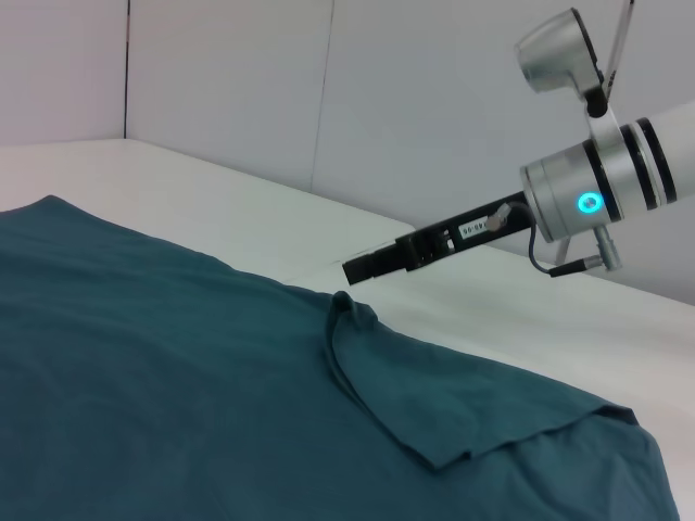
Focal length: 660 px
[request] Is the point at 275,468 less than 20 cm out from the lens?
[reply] no
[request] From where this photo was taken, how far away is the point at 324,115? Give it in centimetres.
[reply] 98.1 cm
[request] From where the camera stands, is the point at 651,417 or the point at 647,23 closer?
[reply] the point at 651,417
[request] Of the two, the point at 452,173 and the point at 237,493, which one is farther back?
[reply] the point at 452,173
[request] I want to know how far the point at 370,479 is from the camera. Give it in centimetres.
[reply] 37.6 cm
